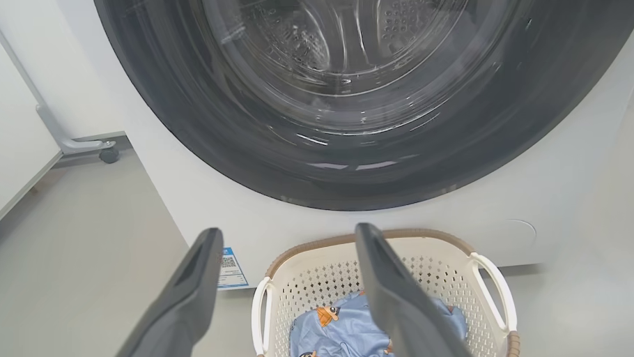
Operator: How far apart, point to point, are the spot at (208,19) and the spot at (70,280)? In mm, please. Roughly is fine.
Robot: 662 mm
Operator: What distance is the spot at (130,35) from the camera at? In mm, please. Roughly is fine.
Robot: 313 mm
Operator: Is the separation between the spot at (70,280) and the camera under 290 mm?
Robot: no
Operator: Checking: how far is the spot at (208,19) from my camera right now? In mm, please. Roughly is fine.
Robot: 340 mm
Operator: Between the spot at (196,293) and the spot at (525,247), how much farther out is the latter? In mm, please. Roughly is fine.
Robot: 463 mm
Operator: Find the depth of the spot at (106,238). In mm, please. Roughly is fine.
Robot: 781 mm
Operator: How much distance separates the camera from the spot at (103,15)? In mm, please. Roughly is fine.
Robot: 302 mm
